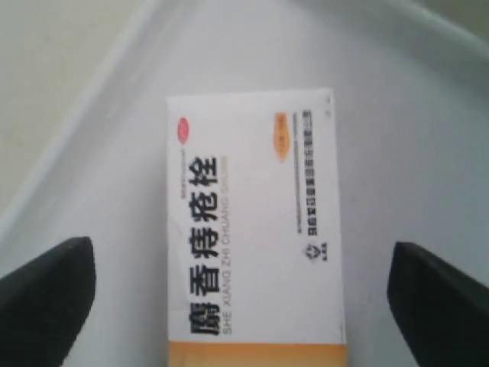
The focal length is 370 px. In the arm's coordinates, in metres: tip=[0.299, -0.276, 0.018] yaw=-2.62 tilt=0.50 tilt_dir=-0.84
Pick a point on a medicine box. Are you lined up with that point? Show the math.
Medicine box: at (256, 222)
Spot straight below the gripper: (248, 266)
Offset right in the picture ≈ 0.002 m
Offset up in the picture ≈ 0.014 m
Picture right, in the arm's axes = (cos(yaw), sin(yaw)) = (cos(-2.62), sin(-2.62)) = (-0.867, -0.498)
Picture up, in the arm's axes = (-sin(yaw), cos(yaw)) = (0.498, -0.867)
Move = offset right * picture right + offset up * picture up = 0.002 * (-0.867, -0.498) + 0.014 * (0.498, -0.867) = (0.005, -0.013) m
New position = tip + move = (0.299, -0.276) + (0.005, -0.013) = (0.304, -0.289) m
Length of the move = sqrt(0.005^2 + (-0.013)^2) = 0.014 m
Lined up (within 0.02 m)? 0.014 < 0.02, so yes
